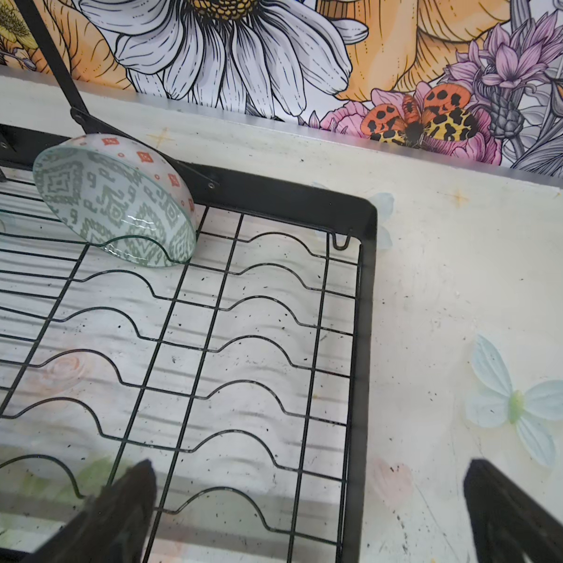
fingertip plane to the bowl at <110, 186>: 23.2 cm
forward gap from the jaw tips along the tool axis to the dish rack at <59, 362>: 14.8 cm
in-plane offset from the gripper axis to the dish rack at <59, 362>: left 20.3 cm and down 7.2 cm
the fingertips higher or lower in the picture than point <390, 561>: higher
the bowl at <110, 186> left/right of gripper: left
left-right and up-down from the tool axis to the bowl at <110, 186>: left 17.6 cm and up 4.5 cm
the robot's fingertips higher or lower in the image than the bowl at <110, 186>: lower
